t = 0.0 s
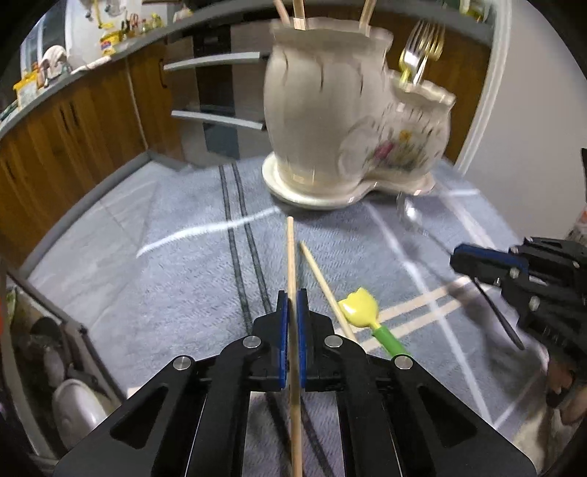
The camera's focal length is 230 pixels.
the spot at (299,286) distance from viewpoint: 0.15 meters
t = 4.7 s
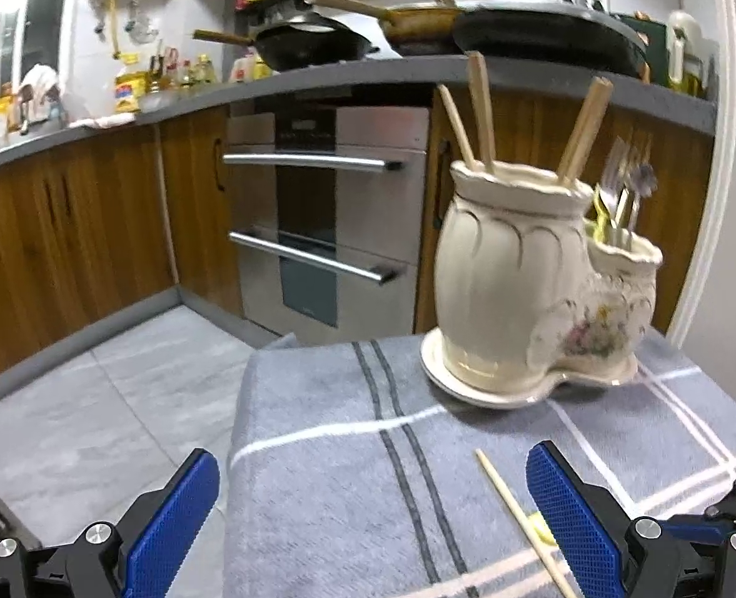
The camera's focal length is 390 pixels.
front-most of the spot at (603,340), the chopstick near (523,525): the chopstick near (523,525)
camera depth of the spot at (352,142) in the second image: 0.69 meters
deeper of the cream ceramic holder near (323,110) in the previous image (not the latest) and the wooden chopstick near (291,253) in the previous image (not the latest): the wooden chopstick
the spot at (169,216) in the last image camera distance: 1.27 meters
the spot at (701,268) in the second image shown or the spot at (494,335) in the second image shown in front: the spot at (494,335) in the second image shown
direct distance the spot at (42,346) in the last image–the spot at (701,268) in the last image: 1.66 meters
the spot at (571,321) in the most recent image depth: 0.21 meters
